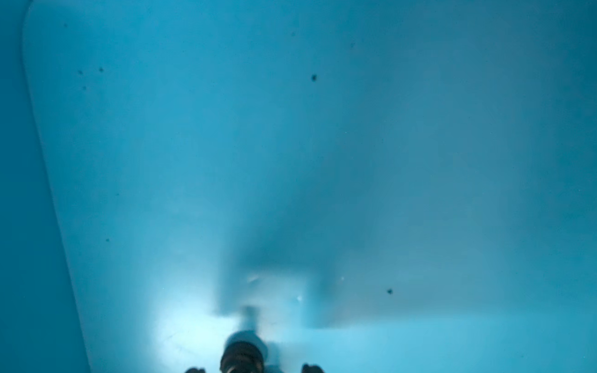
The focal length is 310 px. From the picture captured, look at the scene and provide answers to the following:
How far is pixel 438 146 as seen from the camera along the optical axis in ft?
0.308

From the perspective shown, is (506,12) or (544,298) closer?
(506,12)

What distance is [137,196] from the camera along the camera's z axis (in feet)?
0.306

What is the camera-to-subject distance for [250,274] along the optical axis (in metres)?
0.101

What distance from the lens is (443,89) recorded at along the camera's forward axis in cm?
9.0

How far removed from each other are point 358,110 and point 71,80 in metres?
0.084

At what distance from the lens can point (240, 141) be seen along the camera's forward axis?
3.58 inches

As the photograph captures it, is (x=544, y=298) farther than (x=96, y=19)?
Yes

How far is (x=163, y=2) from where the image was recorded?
81mm

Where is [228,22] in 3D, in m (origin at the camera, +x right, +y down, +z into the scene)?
(-0.019, -0.041, 0.083)

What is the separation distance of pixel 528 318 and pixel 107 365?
5.86 inches

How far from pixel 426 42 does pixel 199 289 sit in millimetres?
96

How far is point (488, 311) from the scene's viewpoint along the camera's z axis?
4.22 inches

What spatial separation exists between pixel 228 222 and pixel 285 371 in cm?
5.8

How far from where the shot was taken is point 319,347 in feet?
0.357

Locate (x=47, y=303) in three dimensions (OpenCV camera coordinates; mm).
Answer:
(-82, 36, 87)

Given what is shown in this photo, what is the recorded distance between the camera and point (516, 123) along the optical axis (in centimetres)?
9.3

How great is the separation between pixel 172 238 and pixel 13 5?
75 millimetres

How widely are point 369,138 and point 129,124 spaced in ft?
0.233

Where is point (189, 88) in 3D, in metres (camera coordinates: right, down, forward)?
(-0.032, -0.026, 0.087)
